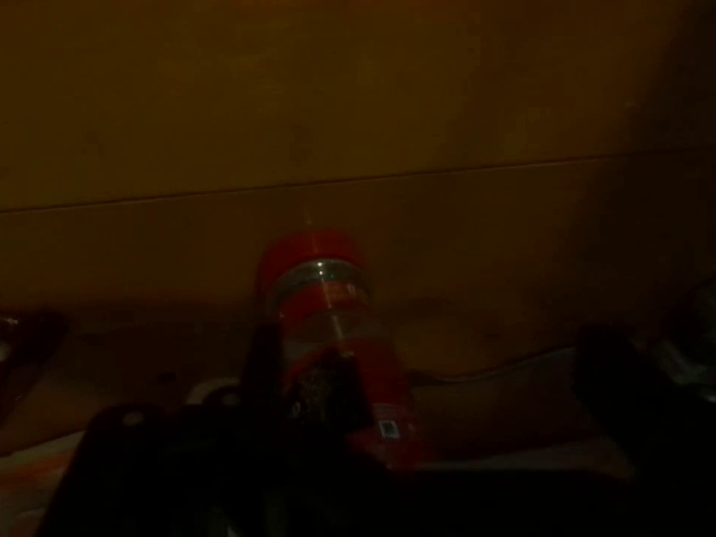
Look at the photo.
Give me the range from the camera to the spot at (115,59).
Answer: 0.185m
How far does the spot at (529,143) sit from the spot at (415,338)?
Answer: 0.137m
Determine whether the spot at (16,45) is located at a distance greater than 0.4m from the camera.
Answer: nope
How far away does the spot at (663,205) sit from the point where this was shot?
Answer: 0.304m
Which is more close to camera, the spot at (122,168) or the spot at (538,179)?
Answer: the spot at (122,168)
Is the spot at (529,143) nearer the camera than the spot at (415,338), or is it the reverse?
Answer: the spot at (529,143)
